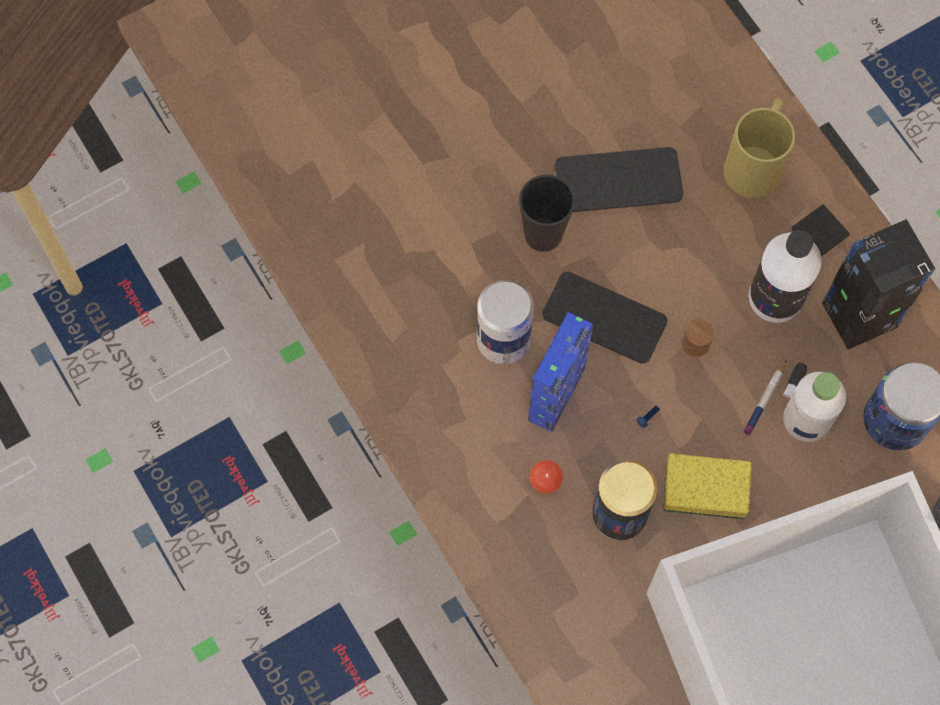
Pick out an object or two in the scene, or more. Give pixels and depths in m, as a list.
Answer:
- can [504,321]: 2.179 m
- mug [760,143]: 2.375 m

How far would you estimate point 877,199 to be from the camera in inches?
127.27

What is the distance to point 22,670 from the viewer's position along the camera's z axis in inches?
116.31

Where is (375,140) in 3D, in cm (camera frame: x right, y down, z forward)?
(-12.0, -27.1, 239.1)

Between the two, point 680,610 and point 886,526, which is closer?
point 680,610

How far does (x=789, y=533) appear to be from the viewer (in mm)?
2108

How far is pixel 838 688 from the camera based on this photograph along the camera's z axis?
84.94 inches

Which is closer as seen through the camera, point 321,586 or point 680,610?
point 680,610

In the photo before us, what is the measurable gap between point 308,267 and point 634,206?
0.418 m

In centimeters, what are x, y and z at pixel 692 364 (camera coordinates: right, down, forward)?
(27.3, 1.5, 229.2)

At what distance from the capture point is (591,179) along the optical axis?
2365 mm

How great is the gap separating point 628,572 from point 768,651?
18.6cm

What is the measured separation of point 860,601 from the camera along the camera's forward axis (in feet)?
7.189

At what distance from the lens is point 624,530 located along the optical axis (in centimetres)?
216.7

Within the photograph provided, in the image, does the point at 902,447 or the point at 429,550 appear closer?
the point at 902,447

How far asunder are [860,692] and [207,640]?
3.918 ft

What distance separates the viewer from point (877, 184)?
10.637 ft

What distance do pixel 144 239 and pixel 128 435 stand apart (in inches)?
13.85
